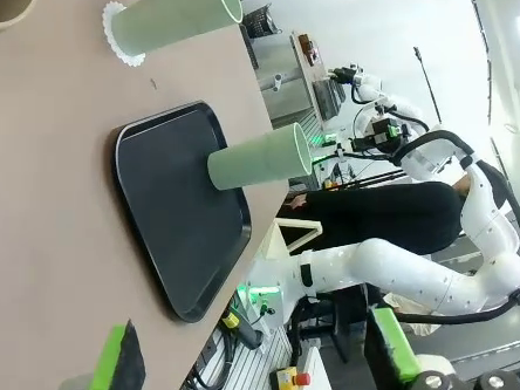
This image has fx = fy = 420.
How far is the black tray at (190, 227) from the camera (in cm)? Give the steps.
Real span ≈ 26.0 cm
Edge pixels: (154, 116), (216, 292)
Span in the image = √((216 - 154)² + (292 - 116)²) = 187 px
Depth = focal length × real span / span in the image = 420 × 26.0 / 187 = 58.4 cm
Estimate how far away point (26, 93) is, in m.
0.35
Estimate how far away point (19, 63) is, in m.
0.35
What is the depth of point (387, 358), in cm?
10.9
